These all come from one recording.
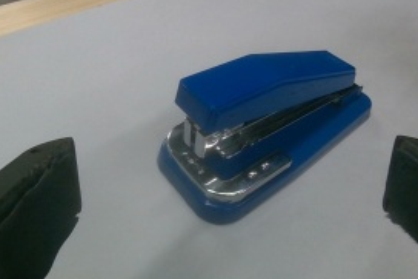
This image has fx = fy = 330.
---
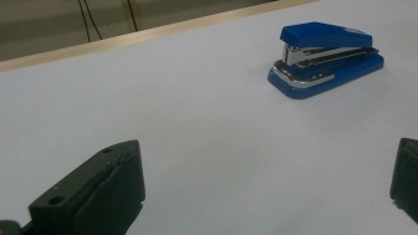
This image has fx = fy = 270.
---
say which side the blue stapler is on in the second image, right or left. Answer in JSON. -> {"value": "right"}
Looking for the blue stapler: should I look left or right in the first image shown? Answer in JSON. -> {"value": "right"}
